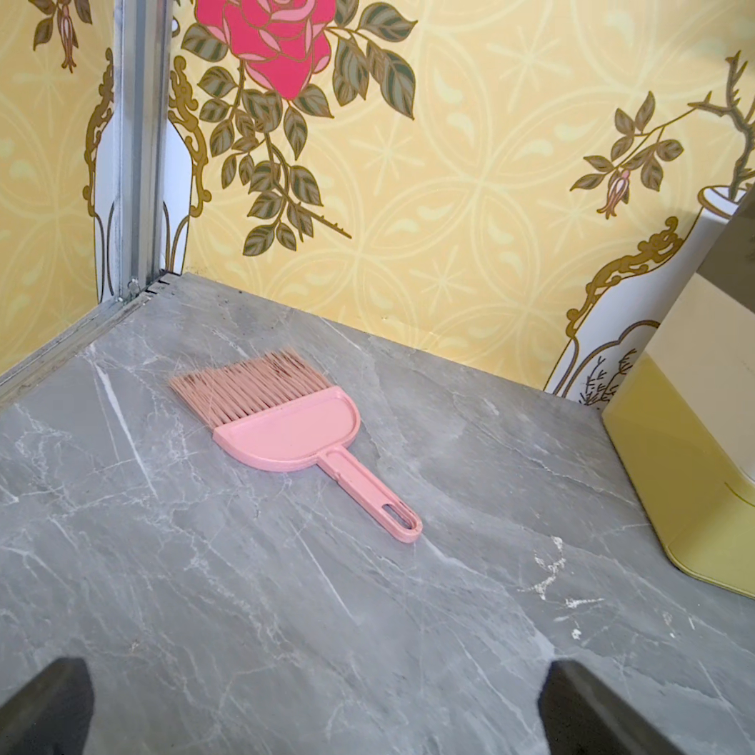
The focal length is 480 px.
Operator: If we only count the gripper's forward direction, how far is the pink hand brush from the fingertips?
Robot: ~25.5 cm.
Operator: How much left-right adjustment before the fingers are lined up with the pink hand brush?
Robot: Left by 1.8 cm.
